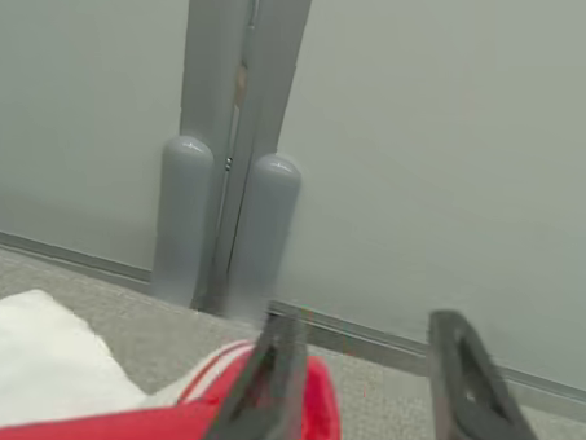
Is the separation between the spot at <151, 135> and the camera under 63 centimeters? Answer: Yes
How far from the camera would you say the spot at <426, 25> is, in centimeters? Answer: 42.0 centimeters
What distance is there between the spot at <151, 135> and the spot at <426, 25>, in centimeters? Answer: 21.6 centimeters
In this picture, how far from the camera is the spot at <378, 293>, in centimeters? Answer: 53.9 centimeters
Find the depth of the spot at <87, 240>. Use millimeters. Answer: 555 millimeters
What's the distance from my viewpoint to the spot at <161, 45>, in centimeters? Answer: 45.5 centimeters
